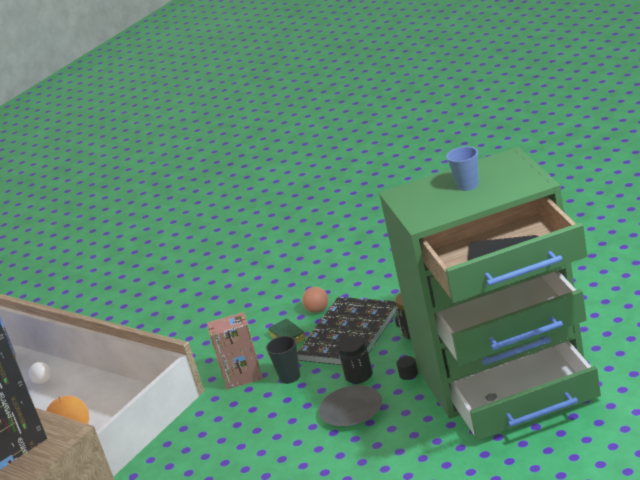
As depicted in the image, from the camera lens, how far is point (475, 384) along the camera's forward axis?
115.16 inches

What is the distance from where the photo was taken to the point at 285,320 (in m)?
3.302

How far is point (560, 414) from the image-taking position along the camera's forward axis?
2.800 metres

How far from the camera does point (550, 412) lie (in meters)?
2.781

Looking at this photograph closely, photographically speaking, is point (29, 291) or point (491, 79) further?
point (491, 79)

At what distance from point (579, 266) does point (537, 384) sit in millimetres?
500

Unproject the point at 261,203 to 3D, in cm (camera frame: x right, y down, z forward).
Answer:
(-17.6, -11.0, 393.7)

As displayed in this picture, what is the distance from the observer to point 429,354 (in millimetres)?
2851

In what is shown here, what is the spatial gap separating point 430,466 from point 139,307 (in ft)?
3.712

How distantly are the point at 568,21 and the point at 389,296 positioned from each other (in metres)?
1.733

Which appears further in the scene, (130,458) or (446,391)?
(446,391)

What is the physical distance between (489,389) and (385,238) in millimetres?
801

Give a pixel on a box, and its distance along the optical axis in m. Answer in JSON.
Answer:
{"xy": [235, 350], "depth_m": 3.096}

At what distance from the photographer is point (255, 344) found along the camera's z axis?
10.777 ft

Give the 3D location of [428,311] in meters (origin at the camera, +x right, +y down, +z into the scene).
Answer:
(0.227, 0.149, 2.727)

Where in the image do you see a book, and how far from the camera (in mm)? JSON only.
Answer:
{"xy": [345, 325], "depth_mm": 3236}

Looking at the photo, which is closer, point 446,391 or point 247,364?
point 446,391

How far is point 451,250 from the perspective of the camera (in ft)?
8.938

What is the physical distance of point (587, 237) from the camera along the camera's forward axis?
11.097 ft
